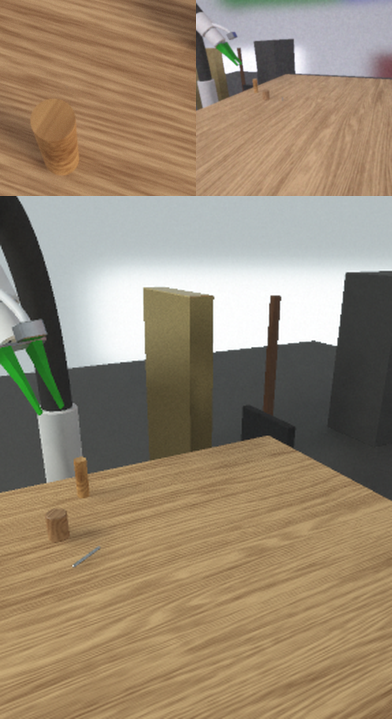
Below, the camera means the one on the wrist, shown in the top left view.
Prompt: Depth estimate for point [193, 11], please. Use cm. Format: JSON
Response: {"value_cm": 27.8}

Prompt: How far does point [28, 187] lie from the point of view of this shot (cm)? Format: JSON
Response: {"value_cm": 23.4}

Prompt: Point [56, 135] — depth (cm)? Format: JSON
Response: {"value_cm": 18.0}

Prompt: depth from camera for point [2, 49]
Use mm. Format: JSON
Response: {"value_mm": 266}

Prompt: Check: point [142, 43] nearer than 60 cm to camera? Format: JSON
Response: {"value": true}

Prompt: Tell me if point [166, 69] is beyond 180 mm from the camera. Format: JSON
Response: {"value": true}

